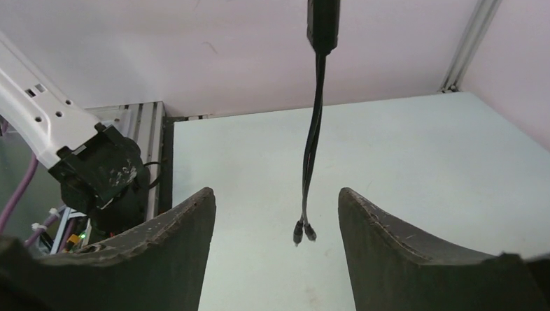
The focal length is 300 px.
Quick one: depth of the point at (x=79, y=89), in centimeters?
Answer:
61.0 cm
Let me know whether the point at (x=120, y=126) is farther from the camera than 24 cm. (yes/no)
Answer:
yes
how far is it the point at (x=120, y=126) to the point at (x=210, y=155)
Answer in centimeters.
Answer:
20.1 cm
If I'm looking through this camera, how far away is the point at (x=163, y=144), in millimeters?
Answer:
584 mm
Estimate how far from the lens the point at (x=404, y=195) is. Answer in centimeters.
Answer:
48.3 cm
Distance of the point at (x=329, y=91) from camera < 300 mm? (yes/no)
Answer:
no
